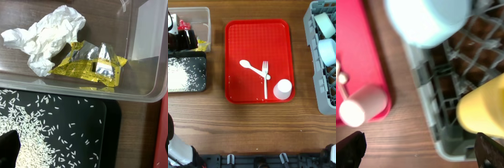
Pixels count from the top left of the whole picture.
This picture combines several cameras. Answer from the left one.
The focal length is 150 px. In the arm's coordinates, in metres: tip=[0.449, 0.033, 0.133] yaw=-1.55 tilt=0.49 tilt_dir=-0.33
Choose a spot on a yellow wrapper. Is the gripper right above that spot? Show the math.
Yellow wrapper: at (89, 65)
Spot straight below the gripper: (77, 107)
Error right in the image ≈ 0.012 m
Error up in the image ≈ 0.059 m
Image right, in the arm's axes = (cos(yaw), sin(yaw)) = (cos(-1.55), sin(-1.55)) = (0.021, -1.000)
Image up, in the arm's axes = (-sin(yaw), cos(yaw)) = (1.000, 0.021)
Move = error right × image right + error up × image up = 0.012 × (0.021, -1.000) + 0.059 × (1.000, 0.021) = (0.059, -0.011) m
New position = tip + move = (0.449, 0.033) + (0.059, -0.011) = (0.508, 0.022) m
Distance to move = √(0.059² + (-0.011)²) = 0.060 m
Lined up (within 0.02 m)? 0.060 ≥ 0.02, so no
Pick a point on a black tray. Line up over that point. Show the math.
Black tray: at (103, 121)
Spot straight below the gripper: (77, 107)
Error right in the image ≈ 0.041 m
Error up in the image ≈ -0.025 m
Image right, in the arm's axes = (cos(yaw), sin(yaw)) = (cos(-1.55), sin(-1.55)) = (0.021, -1.000)
Image up, in the arm's axes = (-sin(yaw), cos(yaw)) = (1.000, 0.021)
Move = error right × image right + error up × image up = 0.041 × (0.021, -1.000) + (-0.025) × (1.000, 0.021) = (-0.024, -0.042) m
New position = tip + move = (0.449, 0.033) + (-0.024, -0.042) = (0.425, -0.009) m
Distance to move = √((-0.024)² + (-0.042)²) = 0.048 m
Lined up before the move (within 0.02 m)? 0.048 ≥ 0.02, so no
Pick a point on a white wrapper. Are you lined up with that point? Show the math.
White wrapper: at (44, 38)
Spot straight below the gripper: (77, 107)
Error right in the image ≈ -0.044 m
Error up in the image ≈ 0.093 m
Image right, in the arm's axes = (cos(yaw), sin(yaw)) = (cos(-1.55), sin(-1.55)) = (0.021, -1.000)
Image up, in the arm's axes = (-sin(yaw), cos(yaw)) = (1.000, 0.021)
Move = error right × image right + error up × image up = -0.044 × (0.021, -1.000) + 0.093 × (1.000, 0.021) = (0.092, 0.046) m
New position = tip + move = (0.449, 0.033) + (0.092, 0.046) = (0.541, 0.079) m
Distance to move = √(0.092² + 0.046²) = 0.103 m
Lined up (within 0.02 m)? 0.103 ≥ 0.02, so no
